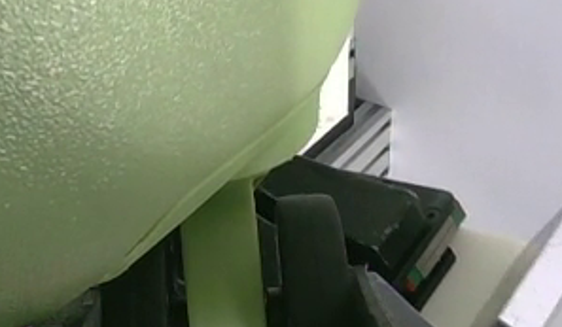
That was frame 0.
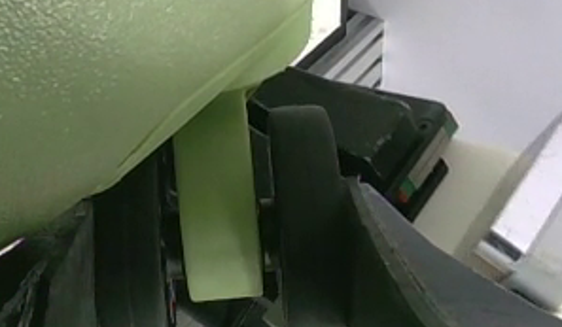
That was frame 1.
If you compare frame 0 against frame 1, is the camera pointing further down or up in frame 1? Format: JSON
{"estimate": "down"}
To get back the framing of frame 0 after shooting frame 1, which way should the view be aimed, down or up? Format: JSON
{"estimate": "up"}
